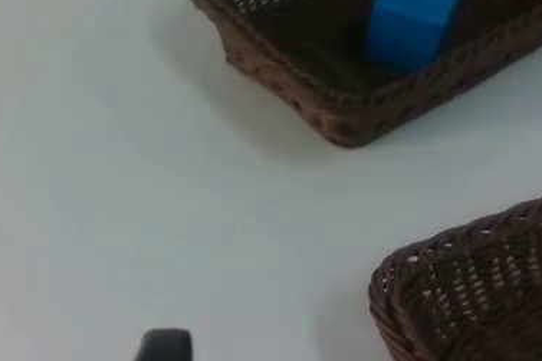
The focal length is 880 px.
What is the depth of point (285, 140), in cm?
60.9
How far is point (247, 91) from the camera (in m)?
0.645
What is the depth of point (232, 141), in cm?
60.9
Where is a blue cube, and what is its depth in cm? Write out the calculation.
Position in the image: (413, 17)
Opposite edges: (373, 6), (446, 33)
Size in pixels = √((446 - 373)² + (33 - 6)²) = 78 px
Actual size ≈ 5.1 cm
Depth = focal length × actual size / size in pixels = 880 × 5.1 / 78 = 57.5 cm
